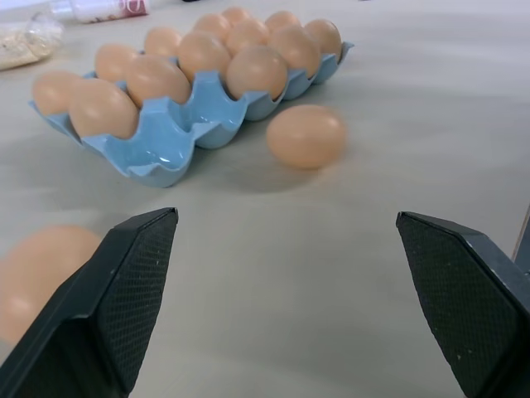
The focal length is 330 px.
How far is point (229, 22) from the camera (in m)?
0.297
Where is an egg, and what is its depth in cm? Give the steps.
Position in the image: (306, 134)
Endpoints: (267, 137), (346, 137)
Size in pixels = 346 - 267 = 79 px
Actual size ≈ 4.8 cm
Distance = focal length * actual size / size in pixels = 330 * 4.8 / 79 = 20.1 cm
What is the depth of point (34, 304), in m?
0.119
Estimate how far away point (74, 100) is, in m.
0.201
